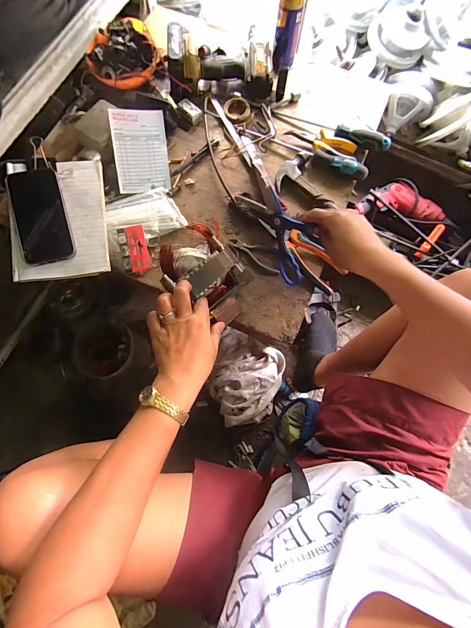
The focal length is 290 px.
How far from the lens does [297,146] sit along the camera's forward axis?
2.003 ft

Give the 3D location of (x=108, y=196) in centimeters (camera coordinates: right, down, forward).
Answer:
(-24.7, -22.8, 57.1)

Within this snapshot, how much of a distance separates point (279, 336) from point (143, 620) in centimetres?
73.1

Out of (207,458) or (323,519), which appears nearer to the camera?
(323,519)

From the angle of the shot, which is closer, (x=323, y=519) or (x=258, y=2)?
(x=323, y=519)

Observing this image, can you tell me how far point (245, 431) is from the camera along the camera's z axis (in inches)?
31.04

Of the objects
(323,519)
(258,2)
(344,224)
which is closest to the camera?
(323,519)

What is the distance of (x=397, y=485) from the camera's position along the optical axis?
277mm

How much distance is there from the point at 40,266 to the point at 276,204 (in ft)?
1.328

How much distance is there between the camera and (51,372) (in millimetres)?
792

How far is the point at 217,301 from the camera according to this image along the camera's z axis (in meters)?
0.458

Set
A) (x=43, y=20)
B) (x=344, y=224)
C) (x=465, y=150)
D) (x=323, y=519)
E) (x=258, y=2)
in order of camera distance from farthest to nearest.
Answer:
1. (x=465, y=150)
2. (x=258, y=2)
3. (x=43, y=20)
4. (x=344, y=224)
5. (x=323, y=519)

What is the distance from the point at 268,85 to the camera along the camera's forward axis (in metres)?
0.627

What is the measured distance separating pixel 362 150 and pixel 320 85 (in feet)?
0.640

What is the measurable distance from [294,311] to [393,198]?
530mm

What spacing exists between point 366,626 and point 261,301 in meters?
0.417

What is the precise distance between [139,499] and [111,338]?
423mm

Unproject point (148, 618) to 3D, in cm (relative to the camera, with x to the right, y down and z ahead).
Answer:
(-20.2, 70.1, 66.5)

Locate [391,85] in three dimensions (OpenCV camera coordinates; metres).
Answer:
(0.387, -0.567, 0.736)

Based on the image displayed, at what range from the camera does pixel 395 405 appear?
46.7 cm

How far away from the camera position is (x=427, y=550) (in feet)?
0.681

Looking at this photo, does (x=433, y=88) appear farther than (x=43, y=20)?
Yes

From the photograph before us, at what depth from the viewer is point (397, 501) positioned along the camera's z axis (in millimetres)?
253
